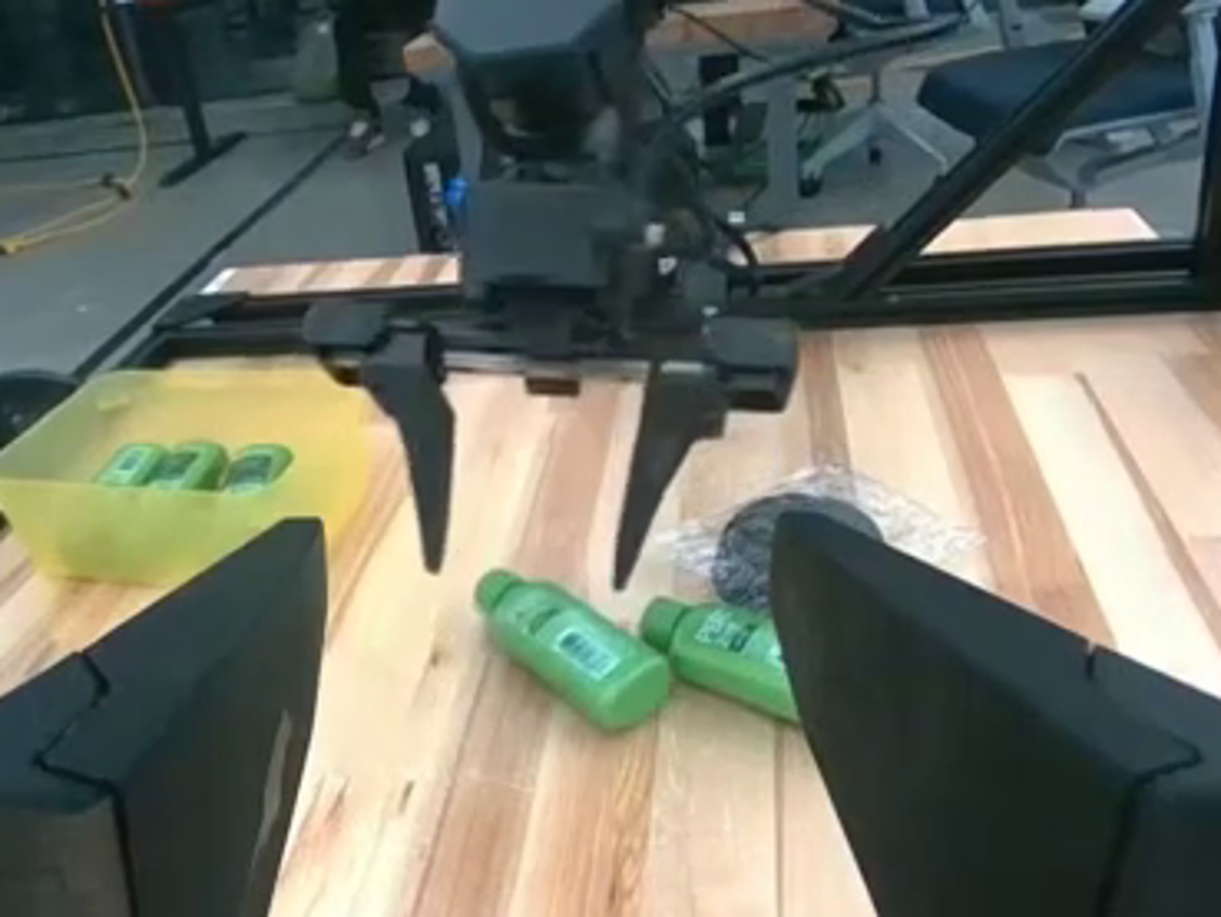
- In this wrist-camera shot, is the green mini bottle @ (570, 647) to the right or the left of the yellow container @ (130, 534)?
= right
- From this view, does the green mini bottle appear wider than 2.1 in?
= no
